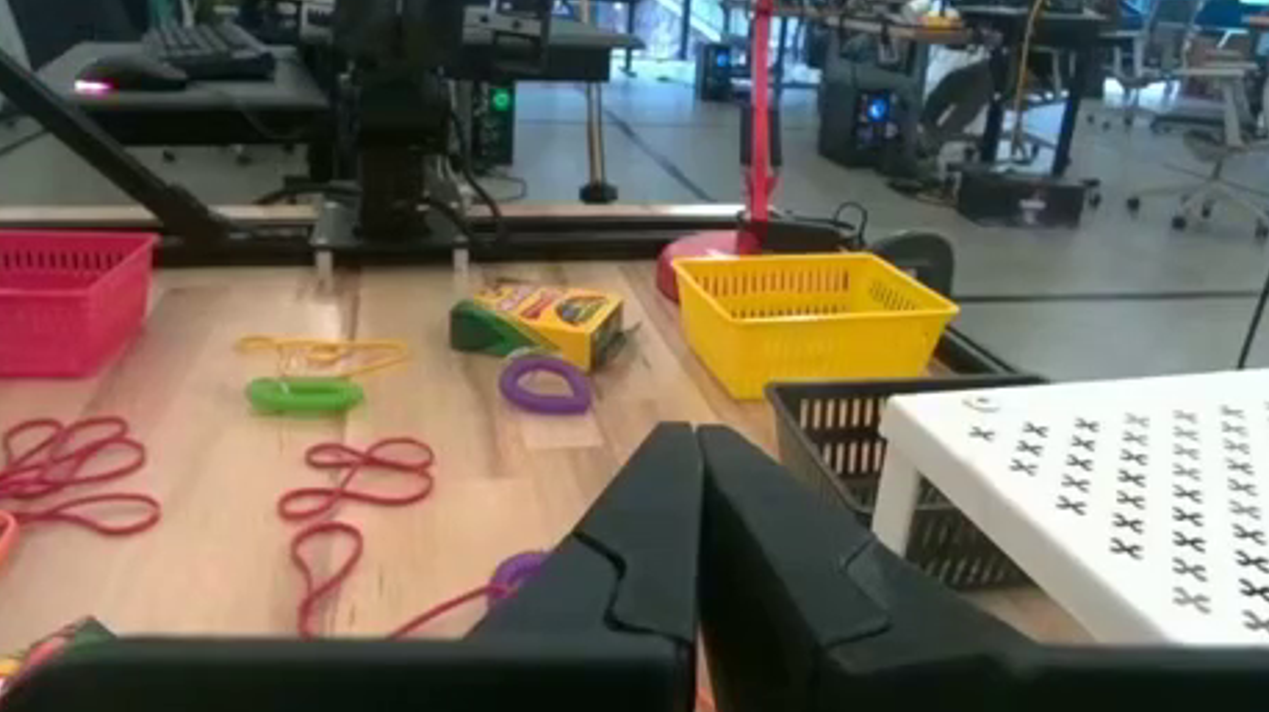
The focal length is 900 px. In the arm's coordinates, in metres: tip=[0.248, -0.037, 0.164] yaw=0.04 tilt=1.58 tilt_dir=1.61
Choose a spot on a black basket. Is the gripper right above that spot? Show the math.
Black basket: pixel (829, 411)
Spot straight below the gripper: below the picture
Error right in the picture: about 0.100 m
Error up in the picture: about 0.306 m
Picture right, in the arm's axes = (cos(yaw), sin(yaw)) = (cos(0.04), sin(0.04)) = (0.999, 0.040)
Picture up, in the arm's axes = (-sin(yaw), cos(yaw)) = (-0.040, 0.999)
Move = error right * picture right + error up * picture up = 0.100 * (0.999, 0.040) + 0.306 * (-0.040, 0.999) = (0.088, 0.310) m
New position = tip + move = (0.248, -0.037) + (0.088, 0.310) = (0.336, 0.273) m
Distance to move = sqrt(0.088^2 + 0.310^2) = 0.322 m
Lined up (within 0.02 m)? 0.322 >= 0.02, so no
